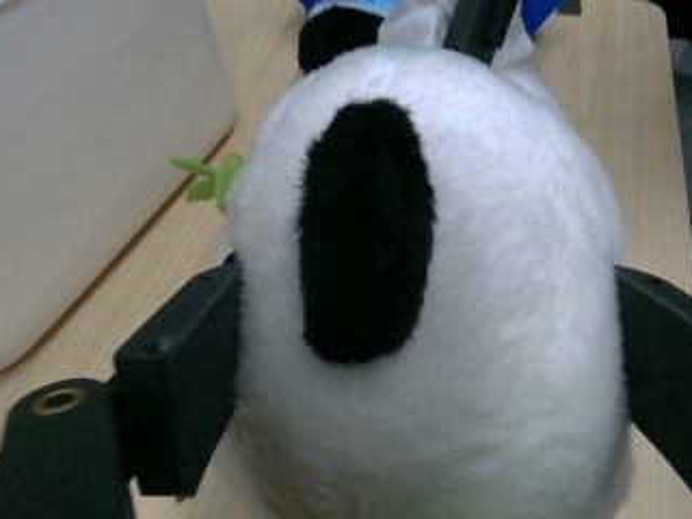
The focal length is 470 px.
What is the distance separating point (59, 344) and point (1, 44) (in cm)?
15.5

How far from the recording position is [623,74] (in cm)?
35.1

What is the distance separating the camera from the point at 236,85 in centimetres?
38.6

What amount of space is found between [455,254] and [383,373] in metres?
0.02

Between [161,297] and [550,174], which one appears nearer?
[550,174]

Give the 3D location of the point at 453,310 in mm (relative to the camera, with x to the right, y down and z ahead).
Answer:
(18, 8, 76)

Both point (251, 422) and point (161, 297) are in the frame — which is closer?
point (251, 422)

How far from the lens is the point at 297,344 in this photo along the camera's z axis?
0.08 metres

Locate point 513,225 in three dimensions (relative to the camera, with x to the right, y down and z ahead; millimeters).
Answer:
(29, -6, 78)

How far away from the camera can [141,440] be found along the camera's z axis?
6.8 cm

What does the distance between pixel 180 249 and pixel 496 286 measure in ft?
0.85

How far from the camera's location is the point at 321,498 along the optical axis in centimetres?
8.5

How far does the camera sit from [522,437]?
73 millimetres

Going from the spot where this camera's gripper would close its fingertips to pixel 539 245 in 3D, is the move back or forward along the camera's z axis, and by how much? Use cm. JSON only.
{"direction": "back", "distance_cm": 3.4}

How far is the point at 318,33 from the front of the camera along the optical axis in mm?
208

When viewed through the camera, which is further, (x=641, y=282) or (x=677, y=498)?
(x=677, y=498)

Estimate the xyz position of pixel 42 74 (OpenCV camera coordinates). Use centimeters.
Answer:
(-13.1, -8.0, 21.2)

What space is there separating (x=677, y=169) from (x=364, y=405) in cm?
31.9

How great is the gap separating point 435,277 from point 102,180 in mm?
239

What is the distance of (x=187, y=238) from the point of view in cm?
30.4

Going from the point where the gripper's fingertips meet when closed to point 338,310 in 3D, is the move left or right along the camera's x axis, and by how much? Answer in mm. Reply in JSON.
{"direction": "left", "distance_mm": 19}

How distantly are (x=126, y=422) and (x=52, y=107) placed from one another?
0.21 meters

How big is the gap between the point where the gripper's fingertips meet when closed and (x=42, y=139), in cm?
20.2

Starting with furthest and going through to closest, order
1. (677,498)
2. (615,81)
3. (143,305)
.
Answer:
(615,81)
(143,305)
(677,498)

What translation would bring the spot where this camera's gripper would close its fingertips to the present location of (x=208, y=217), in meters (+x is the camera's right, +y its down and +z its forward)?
(-0.107, -0.035, 0.200)

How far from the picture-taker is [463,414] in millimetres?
74

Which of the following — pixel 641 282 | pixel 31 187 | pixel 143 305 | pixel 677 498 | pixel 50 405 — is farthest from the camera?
pixel 143 305
